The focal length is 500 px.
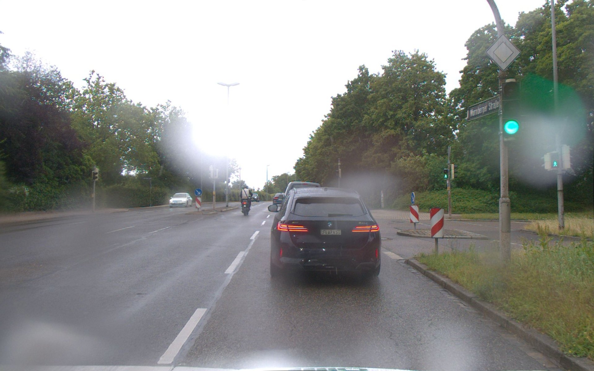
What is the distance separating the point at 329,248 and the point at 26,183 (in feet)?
85.8

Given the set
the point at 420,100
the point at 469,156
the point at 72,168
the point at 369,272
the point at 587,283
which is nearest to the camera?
the point at 587,283

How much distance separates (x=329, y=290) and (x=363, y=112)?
46756 mm

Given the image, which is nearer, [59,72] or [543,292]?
[543,292]

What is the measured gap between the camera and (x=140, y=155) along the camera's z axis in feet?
201

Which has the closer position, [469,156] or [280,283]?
[280,283]

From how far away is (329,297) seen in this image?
7382 mm

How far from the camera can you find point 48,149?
3084cm

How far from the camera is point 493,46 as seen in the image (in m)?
7.67

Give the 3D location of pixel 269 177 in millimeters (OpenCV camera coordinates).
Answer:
(-492, -67, 7563)

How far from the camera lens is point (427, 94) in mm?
47721

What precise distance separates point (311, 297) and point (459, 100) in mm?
35898

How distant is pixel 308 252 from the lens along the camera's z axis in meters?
7.43

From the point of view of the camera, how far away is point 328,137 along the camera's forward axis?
2341 inches

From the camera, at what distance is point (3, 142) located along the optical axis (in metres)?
24.9

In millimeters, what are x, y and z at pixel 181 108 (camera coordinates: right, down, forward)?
(-17510, -10360, 72857)

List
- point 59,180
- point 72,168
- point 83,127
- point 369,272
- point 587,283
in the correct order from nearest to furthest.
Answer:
1. point 587,283
2. point 369,272
3. point 59,180
4. point 72,168
5. point 83,127

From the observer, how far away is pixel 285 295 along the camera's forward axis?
7.44 metres

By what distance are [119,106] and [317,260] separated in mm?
56895

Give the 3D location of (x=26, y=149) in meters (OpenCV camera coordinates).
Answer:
(-15.19, -1.74, 27.51)

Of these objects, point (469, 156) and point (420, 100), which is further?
point (420, 100)

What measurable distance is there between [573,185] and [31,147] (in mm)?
36874

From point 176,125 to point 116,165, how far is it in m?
9.35
